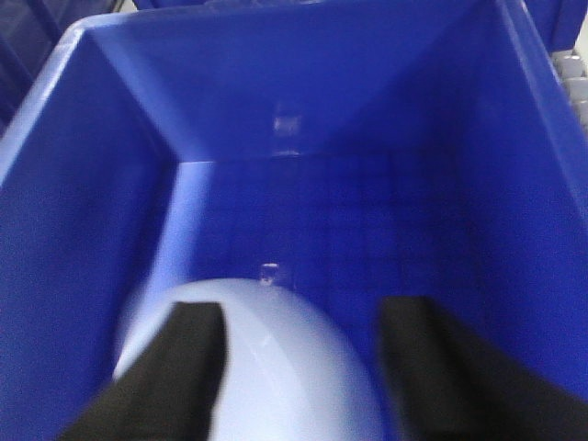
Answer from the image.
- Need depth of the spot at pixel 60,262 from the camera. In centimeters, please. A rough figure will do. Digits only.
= 34
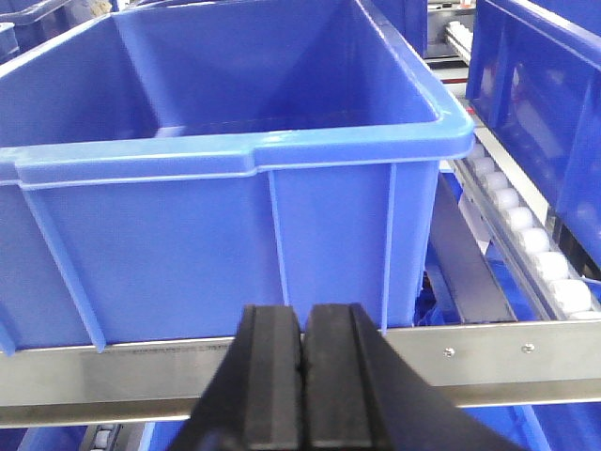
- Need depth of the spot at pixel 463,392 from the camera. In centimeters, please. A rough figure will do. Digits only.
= 36
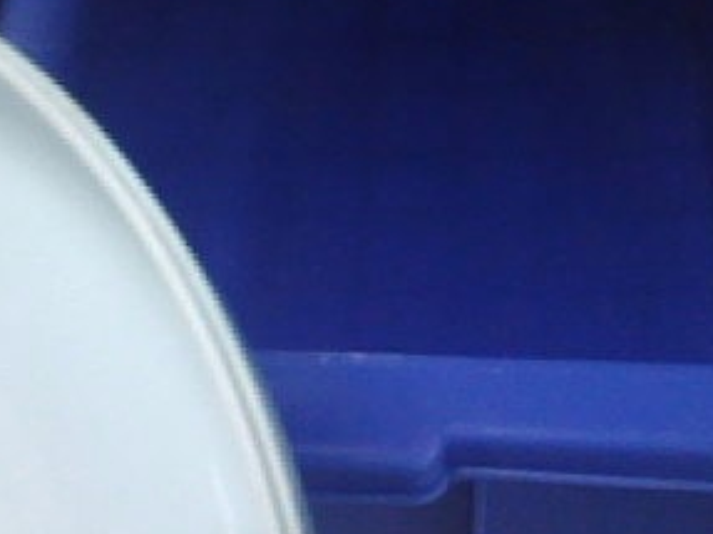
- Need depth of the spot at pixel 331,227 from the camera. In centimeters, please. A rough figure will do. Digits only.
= 46
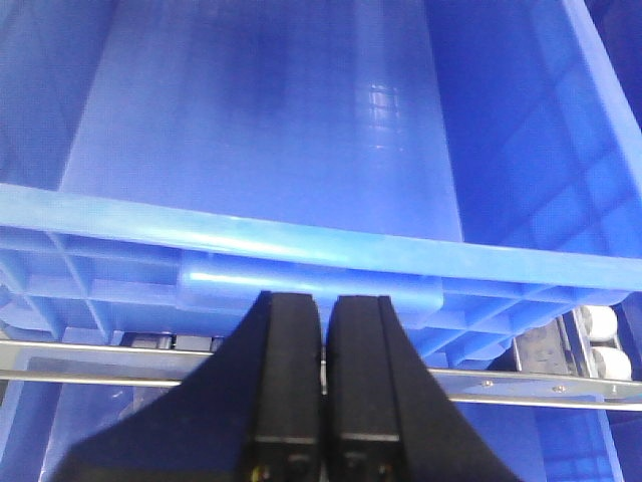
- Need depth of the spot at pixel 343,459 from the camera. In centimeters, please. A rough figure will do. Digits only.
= 8
